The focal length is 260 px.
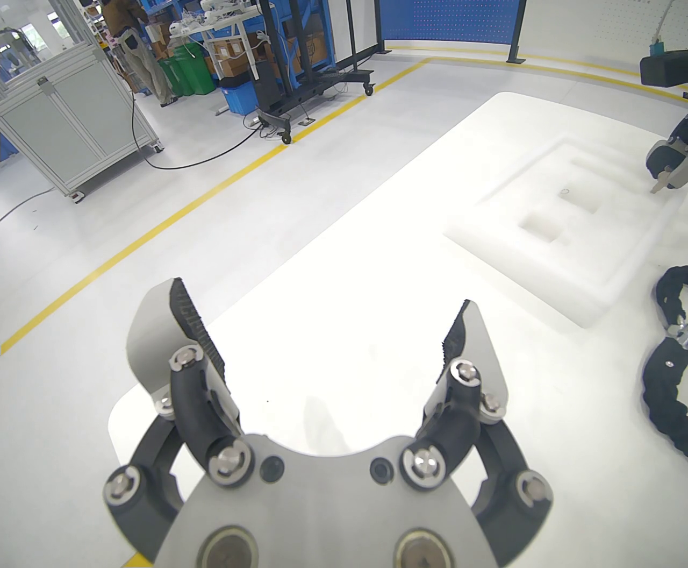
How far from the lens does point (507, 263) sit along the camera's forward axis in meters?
0.32

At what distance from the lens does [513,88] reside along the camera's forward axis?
75.25 inches

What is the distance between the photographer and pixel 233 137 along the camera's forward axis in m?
2.22

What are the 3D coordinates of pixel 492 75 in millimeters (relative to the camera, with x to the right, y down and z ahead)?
(1434, -1875, 2115)

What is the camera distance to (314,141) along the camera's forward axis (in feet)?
6.25

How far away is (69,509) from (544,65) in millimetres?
4154

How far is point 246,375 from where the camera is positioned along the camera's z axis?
0.954 ft

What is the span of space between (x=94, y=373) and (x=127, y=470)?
1.39 meters

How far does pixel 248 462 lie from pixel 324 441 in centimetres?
21.3

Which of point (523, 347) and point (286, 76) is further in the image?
point (286, 76)

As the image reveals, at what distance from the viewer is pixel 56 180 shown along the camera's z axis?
1.88 m

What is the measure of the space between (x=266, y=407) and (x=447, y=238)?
32.1cm

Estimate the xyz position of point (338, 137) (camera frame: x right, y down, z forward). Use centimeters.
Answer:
(7.0, -111.3, 187.1)

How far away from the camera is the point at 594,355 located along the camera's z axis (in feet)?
0.81

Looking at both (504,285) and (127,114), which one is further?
(127,114)

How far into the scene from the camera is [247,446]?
0.06m

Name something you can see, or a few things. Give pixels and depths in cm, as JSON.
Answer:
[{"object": "foam tray", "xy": [559, 253], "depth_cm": 27.8}]
